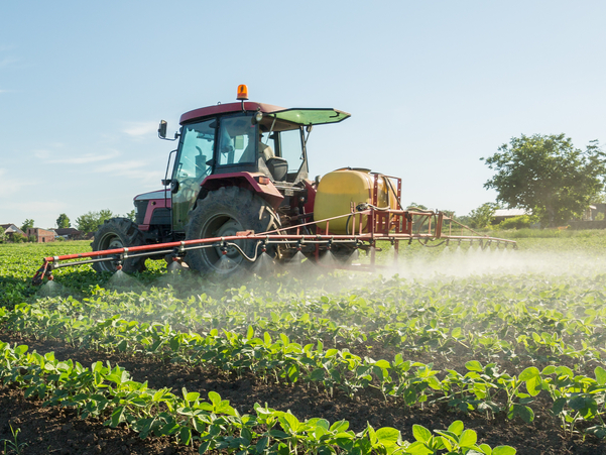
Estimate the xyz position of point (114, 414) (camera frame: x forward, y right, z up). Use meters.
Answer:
(2.68, -0.92, -0.91)

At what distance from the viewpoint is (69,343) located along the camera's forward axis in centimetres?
477

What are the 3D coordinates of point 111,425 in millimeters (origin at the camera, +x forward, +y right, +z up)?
(2672, -927, -956)

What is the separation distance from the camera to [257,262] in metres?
6.49

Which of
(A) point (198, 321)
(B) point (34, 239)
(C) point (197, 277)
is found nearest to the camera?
(A) point (198, 321)

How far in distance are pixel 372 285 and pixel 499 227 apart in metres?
29.3

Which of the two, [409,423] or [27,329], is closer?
[409,423]

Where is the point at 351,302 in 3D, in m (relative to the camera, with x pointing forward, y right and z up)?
(4.87, 0.43, -0.66)

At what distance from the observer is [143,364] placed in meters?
4.05

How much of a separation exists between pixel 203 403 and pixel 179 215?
6105 millimetres

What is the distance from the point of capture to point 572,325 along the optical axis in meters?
3.96

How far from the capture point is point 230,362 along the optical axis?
137 inches

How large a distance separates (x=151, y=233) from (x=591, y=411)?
766 centimetres

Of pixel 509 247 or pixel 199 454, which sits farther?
pixel 509 247

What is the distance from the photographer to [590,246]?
15.9 m

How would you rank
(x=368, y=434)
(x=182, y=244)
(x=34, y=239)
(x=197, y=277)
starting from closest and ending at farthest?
(x=368, y=434)
(x=182, y=244)
(x=197, y=277)
(x=34, y=239)

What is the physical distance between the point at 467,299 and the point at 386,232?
2079 mm

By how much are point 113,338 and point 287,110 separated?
4.18 metres

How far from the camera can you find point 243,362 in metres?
3.40

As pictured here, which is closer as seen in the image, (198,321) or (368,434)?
(368,434)

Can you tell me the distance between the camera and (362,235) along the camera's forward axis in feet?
22.2

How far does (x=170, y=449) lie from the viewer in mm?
2715

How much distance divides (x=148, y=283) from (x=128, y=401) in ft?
16.2
